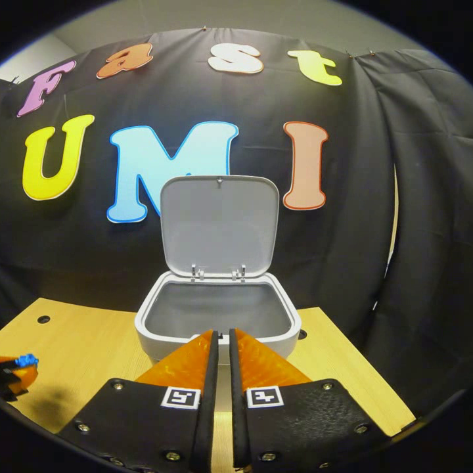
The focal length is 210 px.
Input: Quick one: is the raised lid at x=219, y=226 under 10 cm wide?
1: No 2: Yes
Output: 1: No
Input: Which object, the bin at x=218, y=307 or the raised lid at x=219, y=226, has more distance to the camera?
1: the bin 2: the raised lid
Output: 1: the bin
